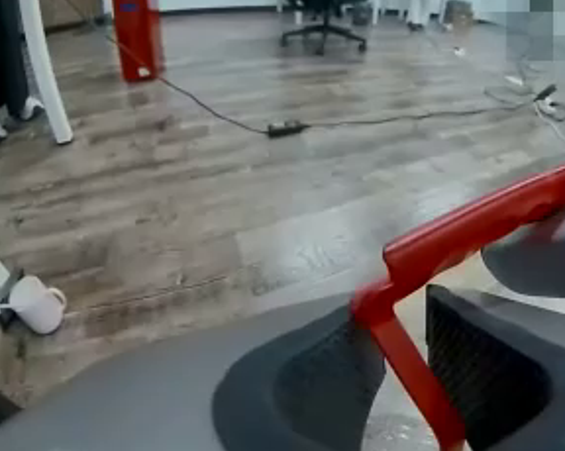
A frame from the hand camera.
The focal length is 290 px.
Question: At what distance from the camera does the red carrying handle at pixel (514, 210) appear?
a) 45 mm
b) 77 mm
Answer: b

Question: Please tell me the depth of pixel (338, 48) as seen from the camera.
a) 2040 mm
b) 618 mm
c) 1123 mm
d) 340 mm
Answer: a

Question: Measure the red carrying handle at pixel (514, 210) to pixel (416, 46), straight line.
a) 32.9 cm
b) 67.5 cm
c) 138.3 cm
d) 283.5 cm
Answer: d

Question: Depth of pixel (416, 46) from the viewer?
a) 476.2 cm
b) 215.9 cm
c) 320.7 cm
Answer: b

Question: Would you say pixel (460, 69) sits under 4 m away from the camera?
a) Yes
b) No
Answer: a

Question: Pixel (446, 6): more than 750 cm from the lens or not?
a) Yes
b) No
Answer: b

